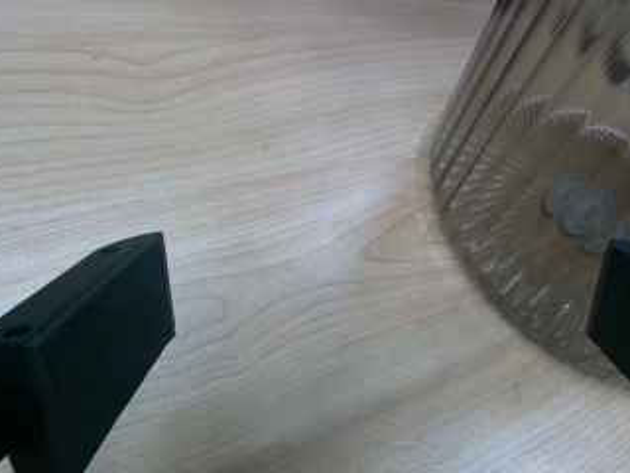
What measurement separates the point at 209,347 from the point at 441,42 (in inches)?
8.90

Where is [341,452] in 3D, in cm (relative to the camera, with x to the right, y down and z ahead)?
(0.8, 6.2, 12.3)

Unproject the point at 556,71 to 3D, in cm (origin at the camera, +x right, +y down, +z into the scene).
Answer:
(7.2, -4.9, 12.2)

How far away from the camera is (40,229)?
141 mm

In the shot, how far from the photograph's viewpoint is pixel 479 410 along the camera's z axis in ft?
0.450

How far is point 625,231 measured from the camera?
118mm

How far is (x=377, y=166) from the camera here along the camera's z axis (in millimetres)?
187

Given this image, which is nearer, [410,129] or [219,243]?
[219,243]

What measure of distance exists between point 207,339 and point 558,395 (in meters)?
0.122

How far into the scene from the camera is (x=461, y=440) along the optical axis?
131 millimetres

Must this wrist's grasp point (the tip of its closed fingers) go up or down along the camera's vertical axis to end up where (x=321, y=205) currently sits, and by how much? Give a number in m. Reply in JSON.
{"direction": "up", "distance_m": 0.020}

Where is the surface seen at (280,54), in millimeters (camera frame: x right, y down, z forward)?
(-17, -92, 216)

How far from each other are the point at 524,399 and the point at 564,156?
0.082 meters

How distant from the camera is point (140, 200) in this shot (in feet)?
0.505

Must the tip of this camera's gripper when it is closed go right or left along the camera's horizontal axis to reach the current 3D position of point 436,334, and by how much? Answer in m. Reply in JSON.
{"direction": "right", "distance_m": 0.027}

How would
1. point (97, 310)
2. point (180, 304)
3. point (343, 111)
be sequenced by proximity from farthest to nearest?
point (343, 111), point (180, 304), point (97, 310)

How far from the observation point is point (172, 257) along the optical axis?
0.475ft

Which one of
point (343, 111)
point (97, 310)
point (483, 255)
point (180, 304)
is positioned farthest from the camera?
point (343, 111)

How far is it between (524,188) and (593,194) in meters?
0.022

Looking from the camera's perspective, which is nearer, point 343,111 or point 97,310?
point 97,310

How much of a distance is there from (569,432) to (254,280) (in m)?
0.119

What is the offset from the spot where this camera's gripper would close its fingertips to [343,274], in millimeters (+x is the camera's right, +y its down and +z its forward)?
(-6, 6, 42)

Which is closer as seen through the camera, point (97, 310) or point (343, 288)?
point (97, 310)

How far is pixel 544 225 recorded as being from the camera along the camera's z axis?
0.136 meters

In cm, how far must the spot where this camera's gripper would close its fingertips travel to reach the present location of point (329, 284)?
4.1

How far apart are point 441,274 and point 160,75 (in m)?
0.146

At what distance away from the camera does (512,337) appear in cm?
15.5
